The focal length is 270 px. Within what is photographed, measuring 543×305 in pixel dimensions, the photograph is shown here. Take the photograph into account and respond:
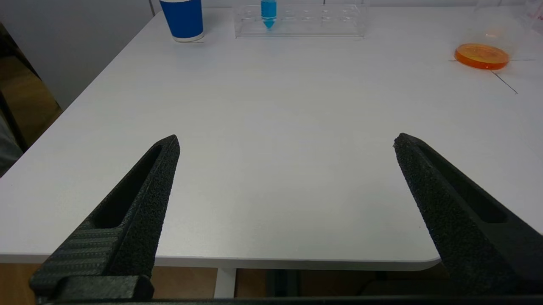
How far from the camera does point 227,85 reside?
0.388 metres

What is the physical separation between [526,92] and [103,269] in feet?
1.608

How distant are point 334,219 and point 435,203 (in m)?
0.147

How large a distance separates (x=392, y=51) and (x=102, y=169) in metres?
0.455

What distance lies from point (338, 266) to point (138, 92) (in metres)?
0.340

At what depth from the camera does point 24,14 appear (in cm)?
71.5

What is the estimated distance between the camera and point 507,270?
0.063 m

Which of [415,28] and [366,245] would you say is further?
[415,28]

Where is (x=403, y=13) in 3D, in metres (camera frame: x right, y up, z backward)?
(0.288, 0.294, -0.581)

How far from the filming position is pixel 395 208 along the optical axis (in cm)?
23.8

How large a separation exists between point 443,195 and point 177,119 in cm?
30.6

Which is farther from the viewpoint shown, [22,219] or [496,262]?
[22,219]

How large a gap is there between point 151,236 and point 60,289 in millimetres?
30

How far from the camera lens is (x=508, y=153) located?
282mm

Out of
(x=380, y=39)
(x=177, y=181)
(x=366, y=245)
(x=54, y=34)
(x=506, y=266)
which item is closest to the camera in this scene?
(x=506, y=266)

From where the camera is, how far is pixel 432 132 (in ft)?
1.009

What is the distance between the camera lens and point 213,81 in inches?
15.70

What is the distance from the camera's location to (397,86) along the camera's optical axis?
377 millimetres

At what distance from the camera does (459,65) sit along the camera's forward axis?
1.354 feet

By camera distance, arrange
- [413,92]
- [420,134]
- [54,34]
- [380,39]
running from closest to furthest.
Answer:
1. [420,134]
2. [413,92]
3. [380,39]
4. [54,34]

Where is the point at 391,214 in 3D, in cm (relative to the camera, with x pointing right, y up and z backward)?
(10.5, -5.5, -23.4)

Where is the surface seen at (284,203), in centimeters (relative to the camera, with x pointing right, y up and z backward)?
(1.4, -4.8, -24.5)

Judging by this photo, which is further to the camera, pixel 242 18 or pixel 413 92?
pixel 242 18
